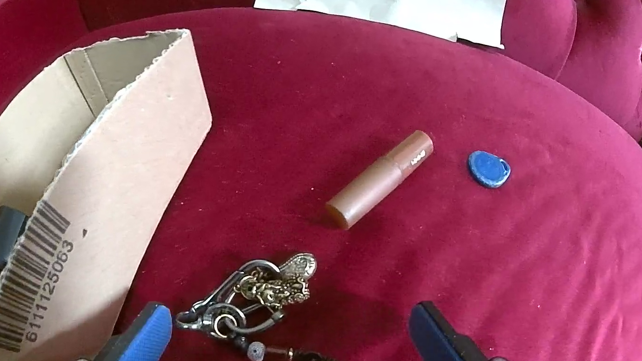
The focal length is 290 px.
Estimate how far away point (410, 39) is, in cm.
24.0
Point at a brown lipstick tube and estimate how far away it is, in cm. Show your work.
Location: (382, 176)
Opposite edges: (370, 165), (392, 190)
Span in the image = √((392 − 370)² + (190 − 165)²) = 33 px
Physical span ≈ 1.6 cm
Distance from the camera = focal length × physical span / span in the image = 290 × 1.6 / 33 = 14.1 cm
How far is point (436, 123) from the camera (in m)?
0.174
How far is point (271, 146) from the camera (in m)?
0.166
